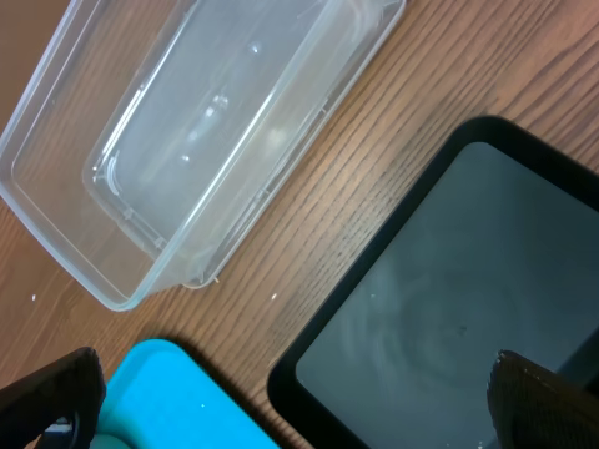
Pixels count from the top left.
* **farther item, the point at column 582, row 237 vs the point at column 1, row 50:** the point at column 1, row 50
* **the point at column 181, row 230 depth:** 0.27 metres
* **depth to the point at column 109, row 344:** 0.42 metres
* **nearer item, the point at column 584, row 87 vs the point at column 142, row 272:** the point at column 584, row 87
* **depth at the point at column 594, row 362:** 0.28 metres
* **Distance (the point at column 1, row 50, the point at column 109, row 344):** 0.31 metres
